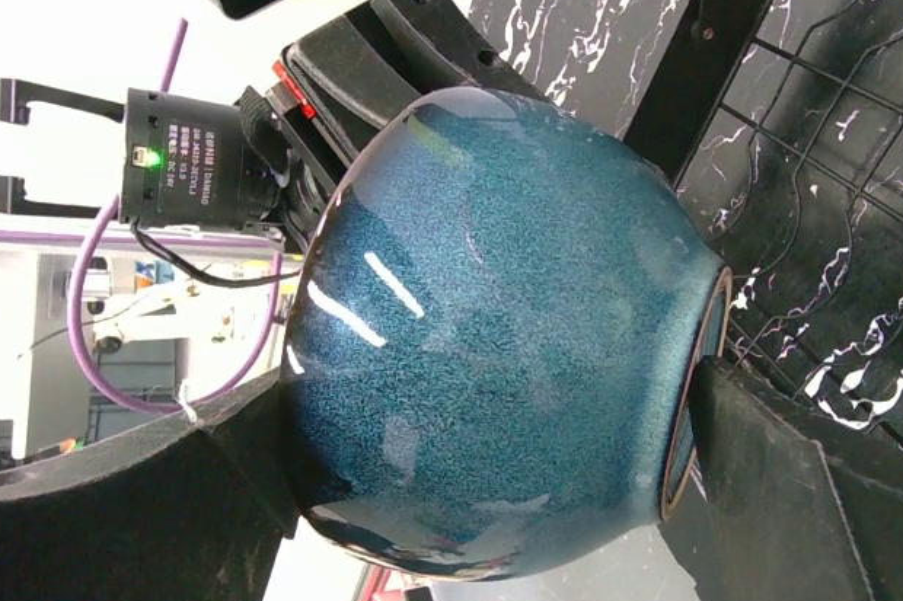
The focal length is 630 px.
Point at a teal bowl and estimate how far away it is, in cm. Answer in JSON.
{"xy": [509, 310], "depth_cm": 10.6}
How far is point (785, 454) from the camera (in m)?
0.092
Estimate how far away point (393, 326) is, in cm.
10.6
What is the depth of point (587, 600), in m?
0.471
